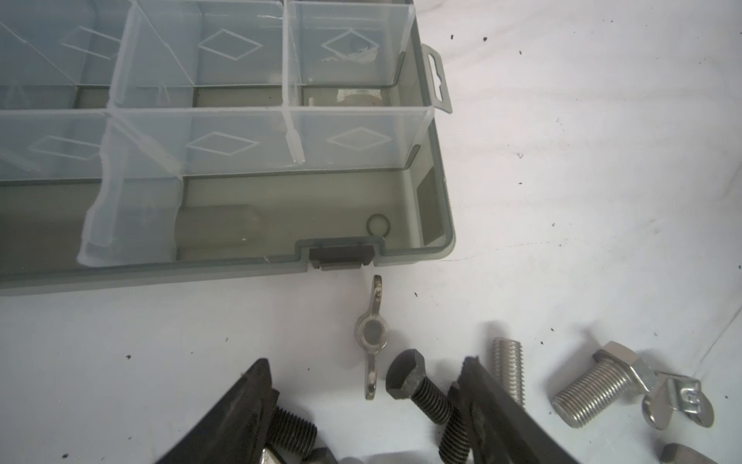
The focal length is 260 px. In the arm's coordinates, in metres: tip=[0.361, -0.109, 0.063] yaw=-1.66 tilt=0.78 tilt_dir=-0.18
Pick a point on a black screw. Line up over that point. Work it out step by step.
Black screw: at (408, 384)
Spot straight below the gripper: (356, 354)
Offset right in the picture: about 0.024 m
Offset up in the picture: about -0.010 m
Picture right, in the arm's axes = (cos(yaw), sin(yaw)) = (cos(-1.66), sin(-1.66)) = (-0.089, -0.996)
Picture up, in the arm's axes = (-sin(yaw), cos(yaw)) = (0.996, -0.089)
Move = offset right * picture right + offset up * picture up = 0.024 * (-0.089, -0.996) + (-0.010) * (0.996, -0.089) = (-0.012, -0.023) m
Target = tip + move = (0.361, -0.109) + (-0.012, -0.023) = (0.349, -0.132) m
Length of the move = sqrt((-0.012)^2 + (-0.023)^2) = 0.026 m
Lined up already (within 0.02 m)? 0.026 >= 0.02, so no
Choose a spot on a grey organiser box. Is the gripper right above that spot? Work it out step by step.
Grey organiser box: at (220, 137)
Spot straight below the gripper: (356, 354)
Offset right in the picture: about -0.072 m
Offset up in the picture: about 0.101 m
Picture right, in the arm's axes = (cos(yaw), sin(yaw)) = (cos(-1.66), sin(-1.66)) = (-0.089, -0.996)
Picture up, in the arm's axes = (-sin(yaw), cos(yaw)) = (0.996, -0.089)
Move = offset right * picture right + offset up * picture up = -0.072 * (-0.089, -0.996) + 0.101 * (0.996, -0.089) = (0.107, 0.063) m
Target = tip + move = (0.361, -0.109) + (0.107, 0.063) = (0.468, -0.046) m
Length of the move = sqrt(0.107^2 + 0.063^2) = 0.124 m
Lined up (within 0.02 m)? 0.124 >= 0.02, so no
